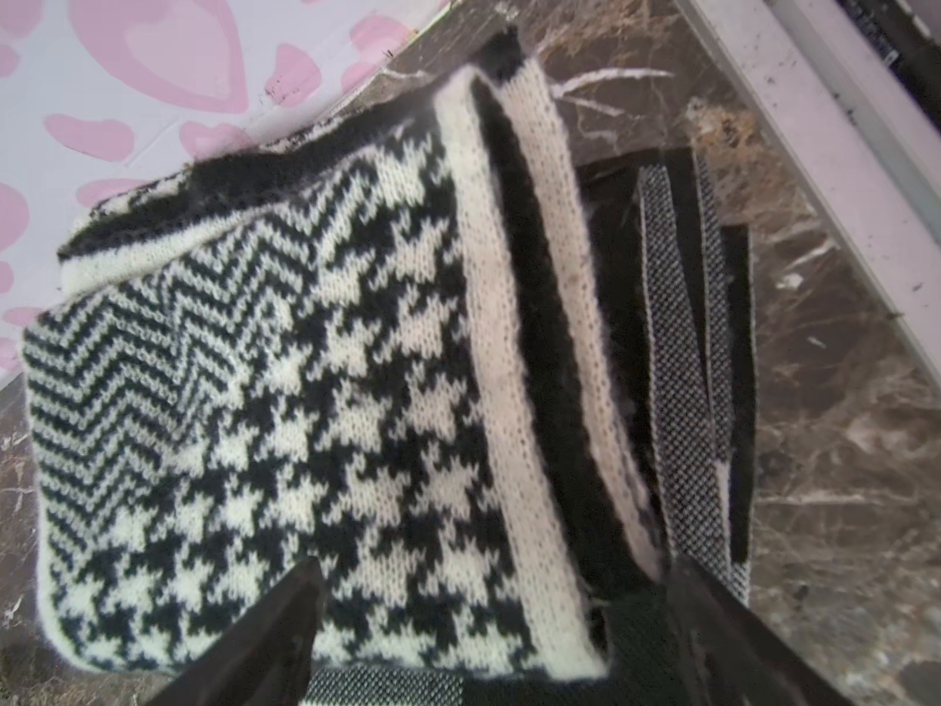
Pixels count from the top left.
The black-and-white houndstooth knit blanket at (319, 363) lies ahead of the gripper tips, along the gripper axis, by 1.9 inches.
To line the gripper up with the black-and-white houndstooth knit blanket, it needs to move 2.2 inches to the left.
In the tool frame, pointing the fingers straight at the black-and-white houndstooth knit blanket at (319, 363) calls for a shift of 2.2 inches to the left and 1.1 inches up.
